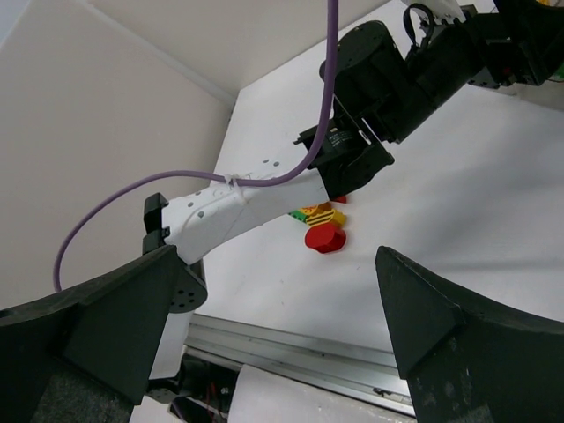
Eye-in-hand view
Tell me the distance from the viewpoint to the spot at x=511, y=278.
37.4cm
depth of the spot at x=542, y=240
36.7cm
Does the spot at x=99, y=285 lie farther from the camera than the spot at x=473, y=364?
Yes
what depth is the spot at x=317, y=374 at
51.1cm
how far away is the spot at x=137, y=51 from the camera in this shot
97.6cm
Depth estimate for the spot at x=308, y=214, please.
60.3cm
